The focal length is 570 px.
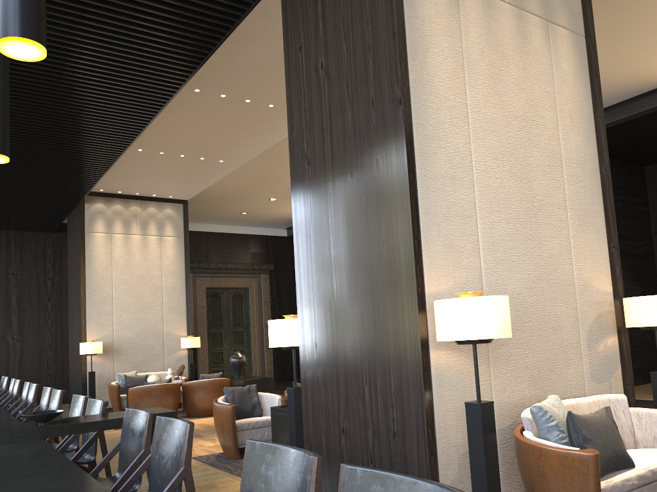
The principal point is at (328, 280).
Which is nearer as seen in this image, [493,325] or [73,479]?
[73,479]

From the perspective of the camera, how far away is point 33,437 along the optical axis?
3.09 metres

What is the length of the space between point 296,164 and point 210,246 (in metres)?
11.5

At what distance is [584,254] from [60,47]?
482 cm

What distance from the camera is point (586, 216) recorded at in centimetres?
416

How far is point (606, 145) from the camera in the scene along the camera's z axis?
4.39 meters

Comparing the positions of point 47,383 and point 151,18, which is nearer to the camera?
point 151,18

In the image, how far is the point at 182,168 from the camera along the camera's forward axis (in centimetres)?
971

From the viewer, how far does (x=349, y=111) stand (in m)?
3.61

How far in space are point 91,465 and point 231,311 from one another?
11423 mm

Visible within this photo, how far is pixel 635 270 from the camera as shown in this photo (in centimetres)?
1045

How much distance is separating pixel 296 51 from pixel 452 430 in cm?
287

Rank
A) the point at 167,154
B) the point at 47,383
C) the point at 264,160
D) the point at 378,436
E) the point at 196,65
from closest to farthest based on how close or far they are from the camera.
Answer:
the point at 378,436, the point at 196,65, the point at 167,154, the point at 264,160, the point at 47,383

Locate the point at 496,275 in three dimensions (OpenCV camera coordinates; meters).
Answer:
(1.04, -0.02, 3.52)

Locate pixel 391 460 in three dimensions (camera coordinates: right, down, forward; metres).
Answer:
(0.36, 1.04, 3.25)

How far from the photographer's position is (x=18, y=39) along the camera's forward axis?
749 millimetres

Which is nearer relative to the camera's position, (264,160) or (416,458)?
(416,458)

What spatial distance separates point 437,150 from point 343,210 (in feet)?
2.30

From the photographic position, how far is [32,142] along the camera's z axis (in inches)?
295

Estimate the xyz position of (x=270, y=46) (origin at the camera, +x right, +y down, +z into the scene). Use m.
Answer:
(-0.60, -2.41, 5.86)

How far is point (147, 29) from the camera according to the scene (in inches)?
196

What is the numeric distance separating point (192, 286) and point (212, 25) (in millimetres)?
10447

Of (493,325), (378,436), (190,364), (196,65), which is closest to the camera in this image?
(493,325)
